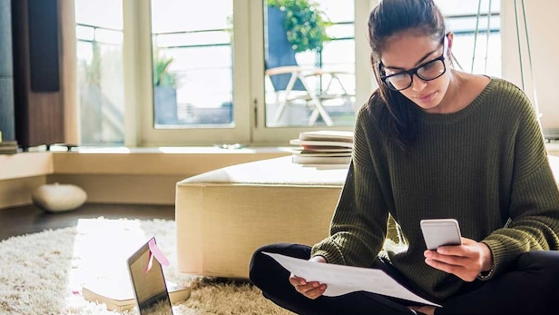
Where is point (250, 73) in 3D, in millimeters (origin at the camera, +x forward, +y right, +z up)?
(5137, -194, 572)

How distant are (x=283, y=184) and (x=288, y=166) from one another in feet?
1.57

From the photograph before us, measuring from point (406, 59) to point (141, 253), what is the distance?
2.49 ft

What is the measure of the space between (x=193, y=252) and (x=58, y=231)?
142 cm

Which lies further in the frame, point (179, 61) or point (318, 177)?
point (179, 61)

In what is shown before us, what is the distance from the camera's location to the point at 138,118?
5415mm

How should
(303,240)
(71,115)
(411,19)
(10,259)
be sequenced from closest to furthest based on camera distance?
1. (411,19)
2. (303,240)
3. (10,259)
4. (71,115)

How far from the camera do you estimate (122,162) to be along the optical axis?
4.84 metres

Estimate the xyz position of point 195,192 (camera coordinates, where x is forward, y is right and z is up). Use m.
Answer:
(2.48, -0.28, -0.12)

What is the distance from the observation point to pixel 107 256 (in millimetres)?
3026

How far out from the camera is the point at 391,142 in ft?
5.78

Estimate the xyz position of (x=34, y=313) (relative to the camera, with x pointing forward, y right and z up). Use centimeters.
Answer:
(217, -71, -45)

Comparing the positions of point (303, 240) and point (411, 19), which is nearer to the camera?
point (411, 19)

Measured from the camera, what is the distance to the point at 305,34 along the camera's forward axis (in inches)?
197

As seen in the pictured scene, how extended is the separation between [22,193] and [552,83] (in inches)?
134

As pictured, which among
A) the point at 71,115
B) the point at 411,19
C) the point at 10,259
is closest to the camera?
the point at 411,19

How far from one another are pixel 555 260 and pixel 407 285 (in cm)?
37

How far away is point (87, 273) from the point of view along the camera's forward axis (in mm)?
2701

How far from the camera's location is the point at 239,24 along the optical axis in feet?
16.8

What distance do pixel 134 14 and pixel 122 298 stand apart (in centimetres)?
348

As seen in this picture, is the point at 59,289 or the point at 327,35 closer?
the point at 59,289

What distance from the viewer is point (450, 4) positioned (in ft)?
15.4

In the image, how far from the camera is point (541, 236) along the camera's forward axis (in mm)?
1602
